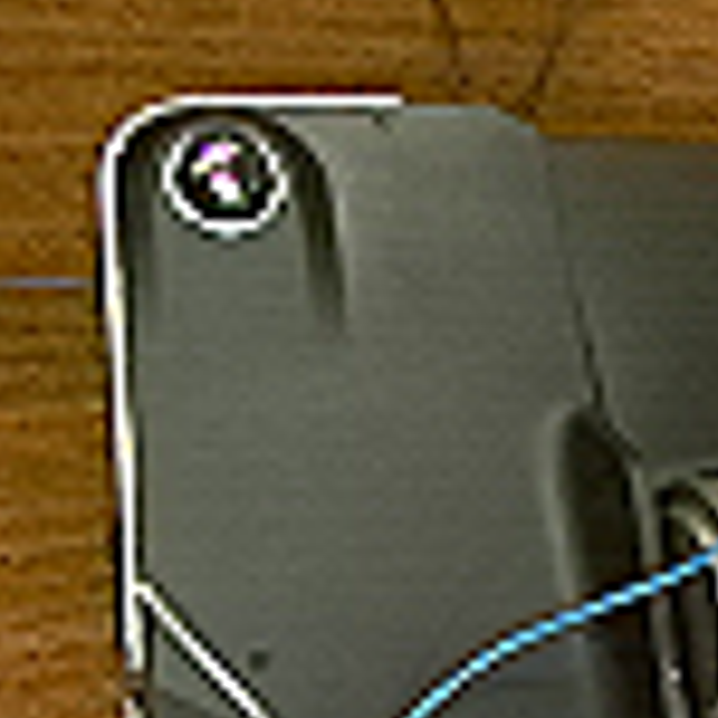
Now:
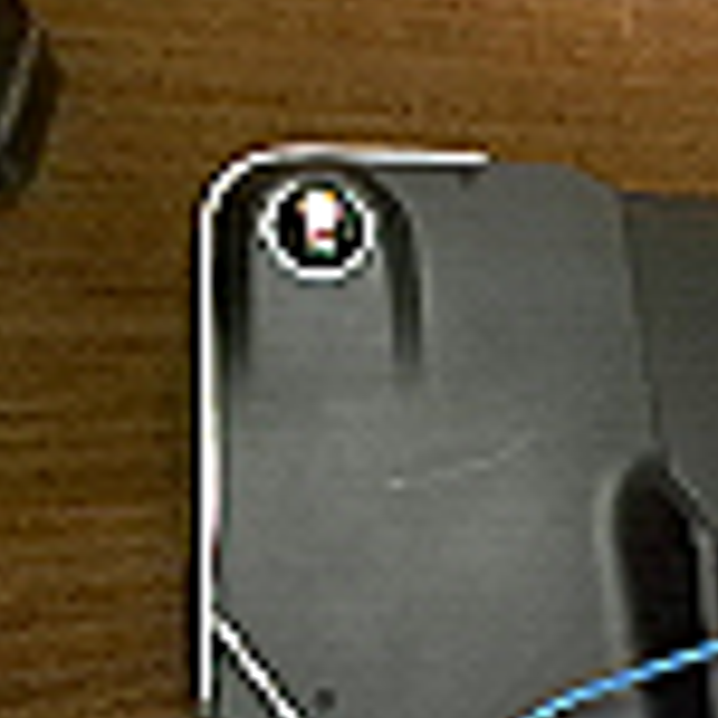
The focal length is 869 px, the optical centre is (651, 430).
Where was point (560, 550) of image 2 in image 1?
[496, 498]
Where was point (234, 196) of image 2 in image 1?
[132, 151]
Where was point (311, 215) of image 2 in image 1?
[216, 167]
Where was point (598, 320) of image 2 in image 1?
[524, 264]
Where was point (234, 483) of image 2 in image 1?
[151, 447]
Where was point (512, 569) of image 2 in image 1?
[448, 520]
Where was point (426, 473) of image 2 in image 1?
[354, 428]
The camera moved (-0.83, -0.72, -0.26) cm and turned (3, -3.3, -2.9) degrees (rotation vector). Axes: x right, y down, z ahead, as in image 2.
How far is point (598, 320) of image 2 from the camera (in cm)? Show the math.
Match in image 1: (524, 264)
Lens distortion: small
With the camera's turn undone = (524, 264) rotated by (-3, 3.3, 2.9) degrees = (583, 307)
Disparity in x = 583 - 598 = -15 px
Pixels from centre = 583 - 651 = -68 px
Depth = (focal length * move right - pixels from centre * move ahead) / disparity = (869 * (-0.83) - (-68) * (-0.26)) / (-15) = (-721.27 - 17.68) / (-15) = -738.95 / (-15) = 49.3 cm
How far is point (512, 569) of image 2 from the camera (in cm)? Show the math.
Match in image 1: (448, 520)
Lens distortion: small
With the camera's turn undone = (448, 520) rotated by (-3, 3.3, 2.9) degrees = (494, 556)
Disparity in x = 494 - 512 = -18 px
Pixels from centre = 494 - 651 = -157 px
Depth = (focal length * move right - pixels from centre * move ahead) / disparity = (869 * (-0.83) - (-157) * (-0.26)) / (-18) = (-721.27 - 40.82) / (-18) = -762.09 / (-18) = 42.3 cm
